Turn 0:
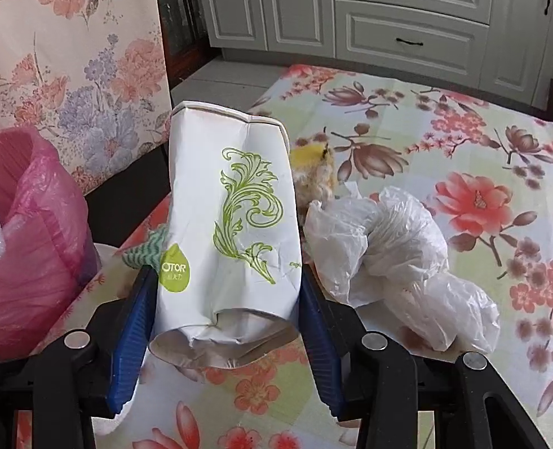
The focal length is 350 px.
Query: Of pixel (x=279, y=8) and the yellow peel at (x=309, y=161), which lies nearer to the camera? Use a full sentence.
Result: Measured from the camera, the closer of pixel (x=279, y=8) and the yellow peel at (x=309, y=161) is the yellow peel at (x=309, y=161).
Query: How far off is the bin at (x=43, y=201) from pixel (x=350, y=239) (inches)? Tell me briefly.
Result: From pixel (x=350, y=239) to the bin at (x=43, y=201) it is 8.0 inches.
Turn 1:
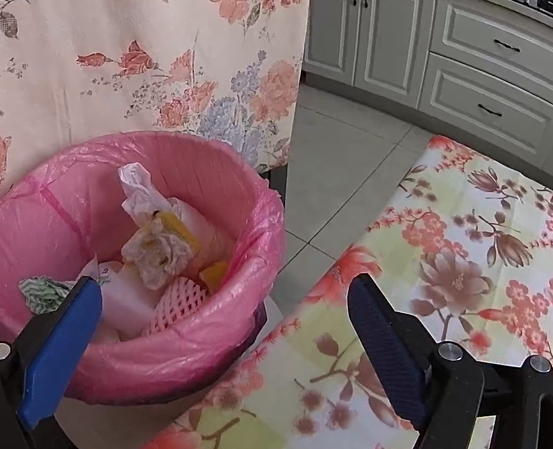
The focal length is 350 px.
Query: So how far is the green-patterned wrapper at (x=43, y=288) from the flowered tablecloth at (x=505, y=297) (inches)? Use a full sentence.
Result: From the green-patterned wrapper at (x=43, y=288) to the flowered tablecloth at (x=505, y=297) it is 17.0 inches.
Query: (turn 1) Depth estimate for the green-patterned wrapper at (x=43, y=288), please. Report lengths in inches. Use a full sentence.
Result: The camera is separated from the green-patterned wrapper at (x=43, y=288) by 10.2 inches.
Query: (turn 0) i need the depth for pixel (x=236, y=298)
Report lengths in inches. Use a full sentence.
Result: Relative to the camera, pixel (x=236, y=298) sits at a depth of 3.9 inches.
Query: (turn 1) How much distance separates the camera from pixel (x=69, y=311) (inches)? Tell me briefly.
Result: Looking through the camera, pixel (x=69, y=311) is about 3.3 inches away.
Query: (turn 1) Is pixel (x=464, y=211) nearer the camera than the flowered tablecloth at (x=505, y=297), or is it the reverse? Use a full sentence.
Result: Depth-wise, of pixel (x=464, y=211) and the flowered tablecloth at (x=505, y=297), the nearer is the flowered tablecloth at (x=505, y=297).
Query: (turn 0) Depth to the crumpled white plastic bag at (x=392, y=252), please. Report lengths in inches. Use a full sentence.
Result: Seen from the camera, the crumpled white plastic bag at (x=392, y=252) lies at a depth of 7.4 inches.
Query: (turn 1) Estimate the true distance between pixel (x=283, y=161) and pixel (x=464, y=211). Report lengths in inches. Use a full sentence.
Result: Measured point to point, pixel (x=283, y=161) and pixel (x=464, y=211) are 16.8 inches apart.
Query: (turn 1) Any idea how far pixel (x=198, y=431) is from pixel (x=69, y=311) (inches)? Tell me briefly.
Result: The distance of pixel (x=198, y=431) from pixel (x=69, y=311) is about 6.6 inches.
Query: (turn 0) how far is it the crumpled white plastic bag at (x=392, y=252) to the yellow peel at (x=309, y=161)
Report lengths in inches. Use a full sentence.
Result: The Euclidean distance from the crumpled white plastic bag at (x=392, y=252) to the yellow peel at (x=309, y=161) measures 3.3 inches.
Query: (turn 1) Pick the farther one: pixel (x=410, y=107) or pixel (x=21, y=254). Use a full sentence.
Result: Given pixel (x=410, y=107) and pixel (x=21, y=254), the farther one from the lens is pixel (x=410, y=107).
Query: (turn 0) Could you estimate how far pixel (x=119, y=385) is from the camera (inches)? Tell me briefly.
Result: The distance from the camera to pixel (x=119, y=385) is 2.7 inches.
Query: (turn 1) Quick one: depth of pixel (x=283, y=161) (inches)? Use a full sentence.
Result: From where the picture was taken, pixel (x=283, y=161) is about 28.2 inches away.
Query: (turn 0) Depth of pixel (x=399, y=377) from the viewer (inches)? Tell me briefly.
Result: The photo places pixel (x=399, y=377) at a depth of 2.8 inches.
